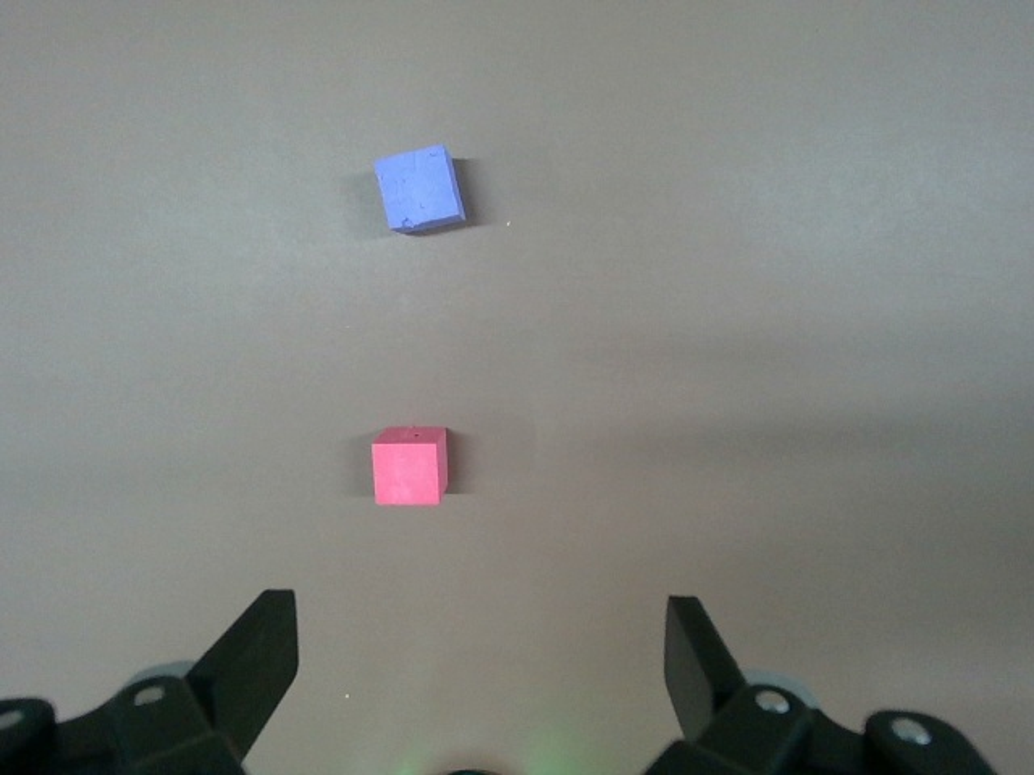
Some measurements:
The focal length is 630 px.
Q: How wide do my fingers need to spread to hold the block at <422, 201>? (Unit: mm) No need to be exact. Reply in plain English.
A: The real width of the block at <422, 201> is roughly 63 mm.
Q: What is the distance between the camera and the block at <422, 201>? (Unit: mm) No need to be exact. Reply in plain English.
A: The distance from the camera to the block at <422, 201> is 530 mm.
